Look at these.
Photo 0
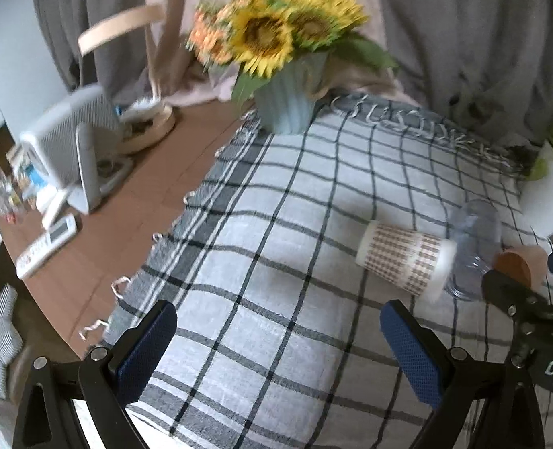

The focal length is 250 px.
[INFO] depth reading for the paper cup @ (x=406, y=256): 208mm
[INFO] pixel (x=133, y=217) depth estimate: 333mm
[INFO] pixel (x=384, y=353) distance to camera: 201mm
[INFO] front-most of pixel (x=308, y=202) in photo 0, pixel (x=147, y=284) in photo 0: pixel (x=147, y=284) in photo 0
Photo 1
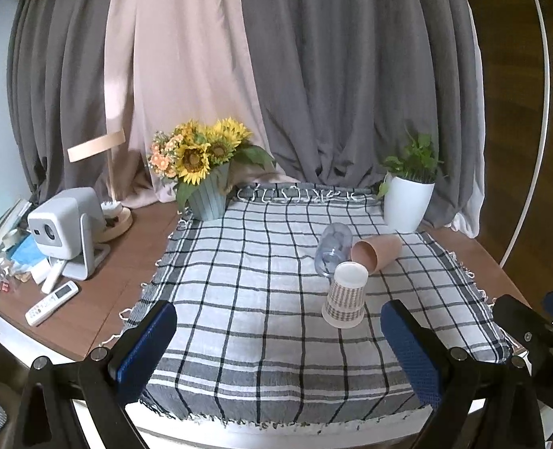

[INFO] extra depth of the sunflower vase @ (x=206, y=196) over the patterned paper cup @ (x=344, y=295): 295mm
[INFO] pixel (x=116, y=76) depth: 561mm
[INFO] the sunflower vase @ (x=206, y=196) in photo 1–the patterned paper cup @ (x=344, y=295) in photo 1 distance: 451mm
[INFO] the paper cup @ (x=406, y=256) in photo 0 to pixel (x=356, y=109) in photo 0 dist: 373mm
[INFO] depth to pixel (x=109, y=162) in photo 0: 424mm
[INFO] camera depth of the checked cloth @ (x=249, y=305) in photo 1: 418mm
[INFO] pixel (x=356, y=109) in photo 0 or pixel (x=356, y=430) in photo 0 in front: pixel (x=356, y=430) in photo 0
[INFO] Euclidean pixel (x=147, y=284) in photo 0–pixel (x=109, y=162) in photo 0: 332mm
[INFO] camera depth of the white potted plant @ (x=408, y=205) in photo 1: 586mm
